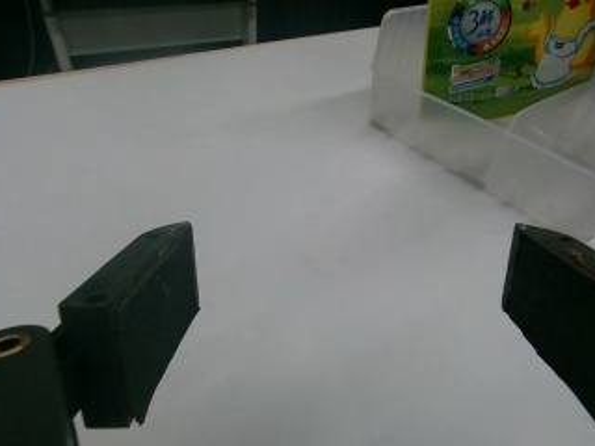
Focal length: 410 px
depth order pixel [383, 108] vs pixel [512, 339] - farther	pixel [383, 108]
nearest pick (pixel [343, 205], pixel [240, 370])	pixel [240, 370]
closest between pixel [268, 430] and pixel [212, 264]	pixel [268, 430]
